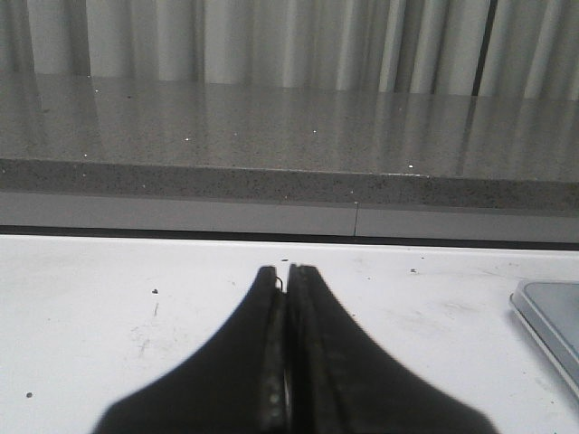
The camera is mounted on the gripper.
### What's the distance from my viewpoint to the scale at [552, 321]?
About 0.371 metres.

### At what distance from the camera does the point at [317, 311] appear?
About 0.093 metres.

### What distance is the point at [552, 333] from the camera at?
About 0.359 metres.

### Can you measure the point at [270, 415] to the scale at [552, 321]?
About 0.386 metres.

### Please compare the point at [270, 415] and the point at [38, 347] and say which is nearer to the camera.
The point at [270, 415].

### Give the depth of the point at [4, 271] relative to the camera.
About 0.463 metres.

